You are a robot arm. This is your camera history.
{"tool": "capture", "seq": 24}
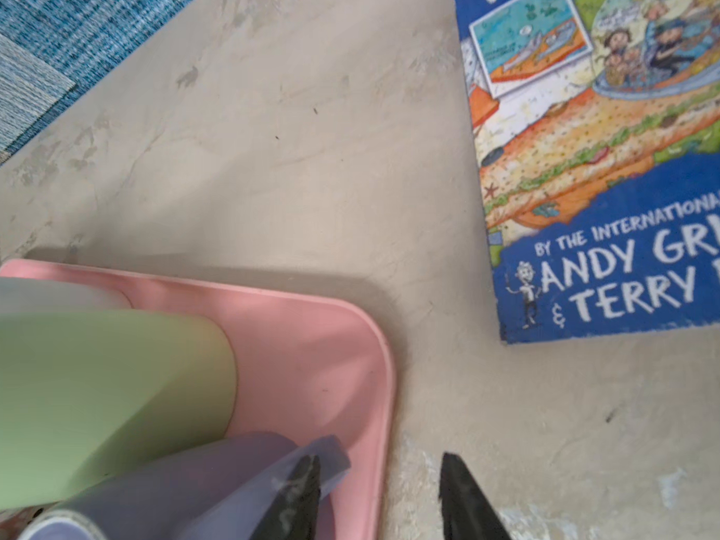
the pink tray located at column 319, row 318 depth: 18.5 centimetres
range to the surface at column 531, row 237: 12.7 centimetres
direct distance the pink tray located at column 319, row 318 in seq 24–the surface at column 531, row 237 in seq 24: 10.9 centimetres
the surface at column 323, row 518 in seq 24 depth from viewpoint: 16.1 centimetres
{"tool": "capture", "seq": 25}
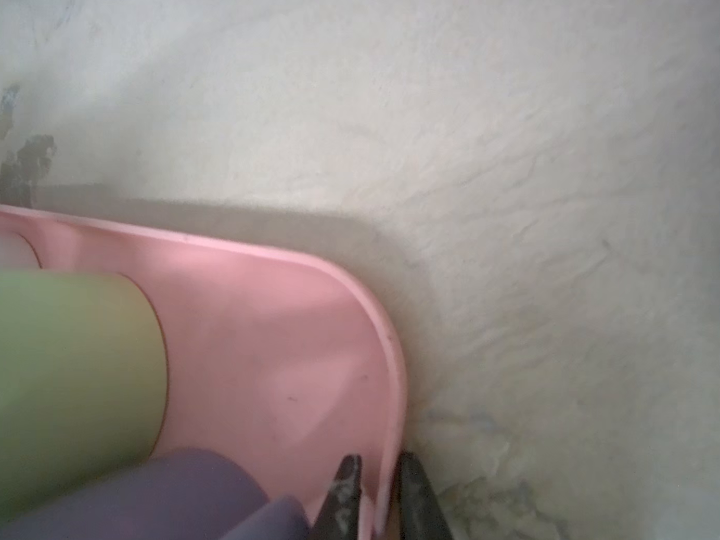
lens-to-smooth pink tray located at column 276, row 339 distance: 11.4 centimetres
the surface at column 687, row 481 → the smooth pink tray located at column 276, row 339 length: 10.8 centimetres
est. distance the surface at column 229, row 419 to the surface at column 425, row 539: 8.1 centimetres
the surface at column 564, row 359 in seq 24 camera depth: 13.7 centimetres
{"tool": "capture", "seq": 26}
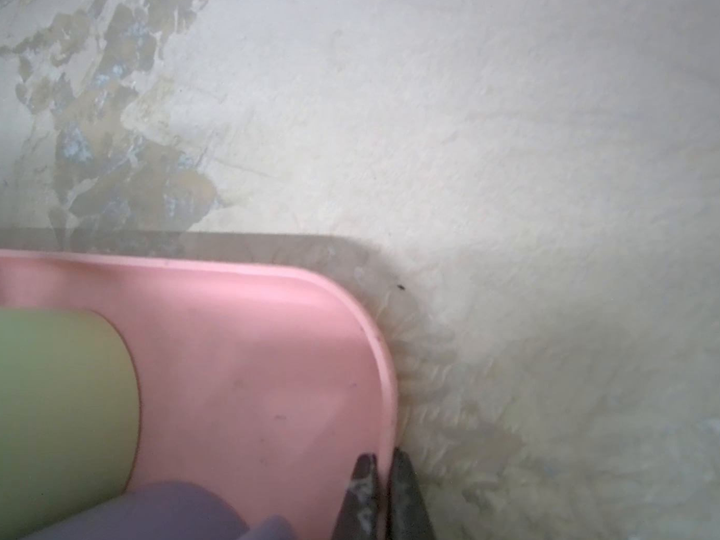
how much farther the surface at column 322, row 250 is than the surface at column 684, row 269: 3.7 centimetres
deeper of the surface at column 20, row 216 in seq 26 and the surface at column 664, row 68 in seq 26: the surface at column 20, row 216 in seq 26
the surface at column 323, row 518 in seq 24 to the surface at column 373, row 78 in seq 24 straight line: 21.7 centimetres
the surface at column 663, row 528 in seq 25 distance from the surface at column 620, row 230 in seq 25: 6.1 centimetres
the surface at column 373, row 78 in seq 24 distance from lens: 20.5 centimetres
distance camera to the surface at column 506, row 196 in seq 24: 13.5 centimetres
